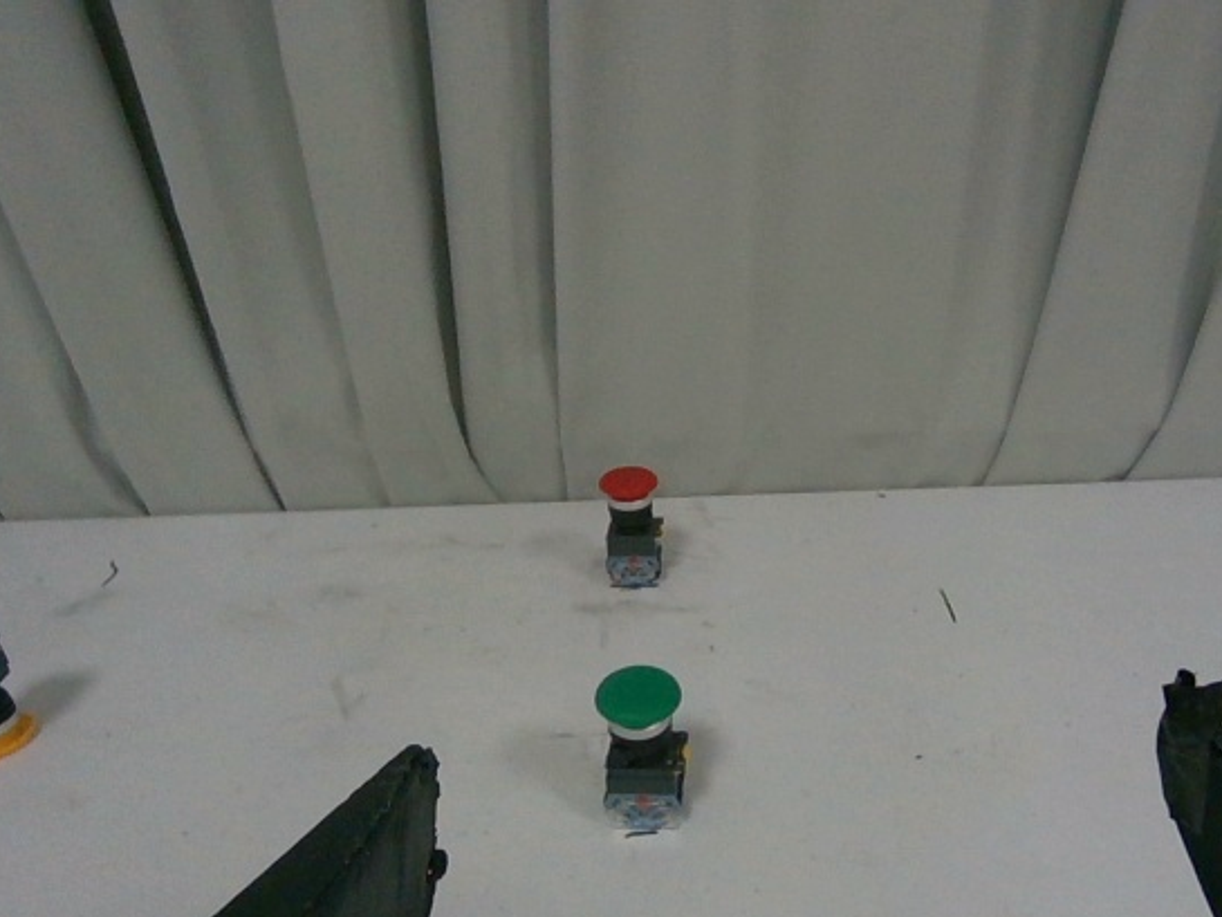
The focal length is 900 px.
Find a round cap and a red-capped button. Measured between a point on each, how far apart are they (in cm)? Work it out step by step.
Round cap: at (640, 696), depth ≈ 39.9 cm
Red-capped button: at (626, 483), depth ≈ 58.5 cm
Offset in the image plane ≈ 11.1 cm
Depth offset = 58.5 − 39.9 = 18.6 cm
Straight-line distance = √(offset in the image plane² + depth offset²) = √(11.1² + 18.6²) = 21.7 cm
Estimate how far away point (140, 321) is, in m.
0.616
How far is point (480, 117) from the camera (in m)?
0.543
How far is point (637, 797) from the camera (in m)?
0.412
